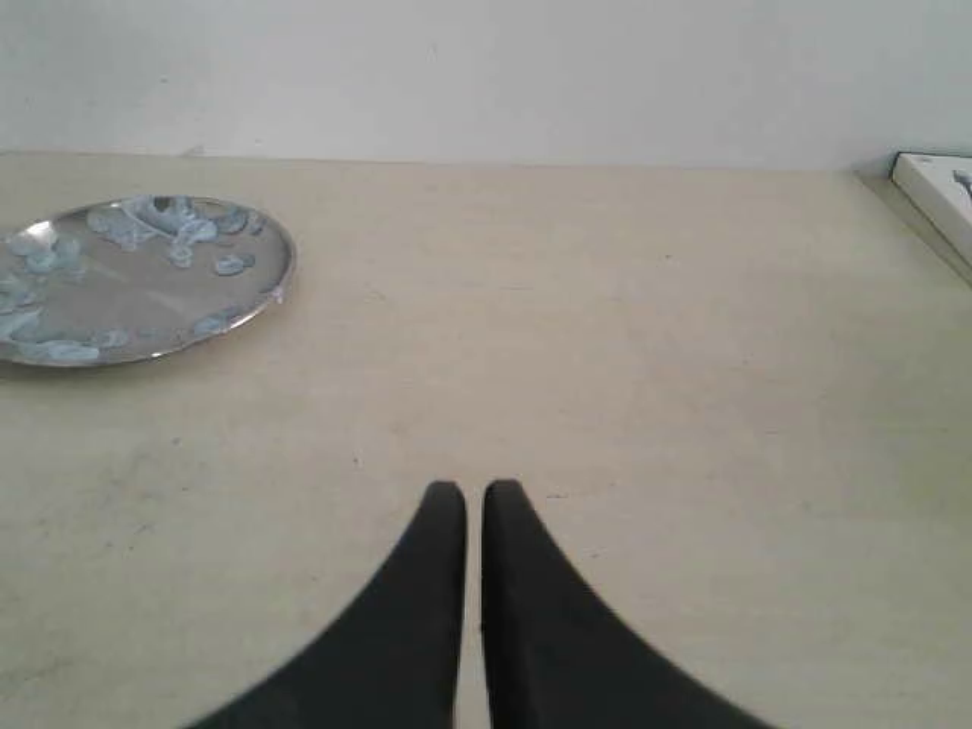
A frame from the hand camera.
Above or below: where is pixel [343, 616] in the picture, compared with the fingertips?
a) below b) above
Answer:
a
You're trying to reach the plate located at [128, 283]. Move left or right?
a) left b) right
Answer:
a
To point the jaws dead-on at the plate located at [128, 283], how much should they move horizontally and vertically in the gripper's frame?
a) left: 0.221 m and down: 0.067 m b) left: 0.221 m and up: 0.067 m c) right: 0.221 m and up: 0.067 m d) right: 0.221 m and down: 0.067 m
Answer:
a
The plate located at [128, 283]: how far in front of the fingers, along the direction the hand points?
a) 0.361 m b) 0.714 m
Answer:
a
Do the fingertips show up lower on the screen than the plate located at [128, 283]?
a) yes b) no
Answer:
a
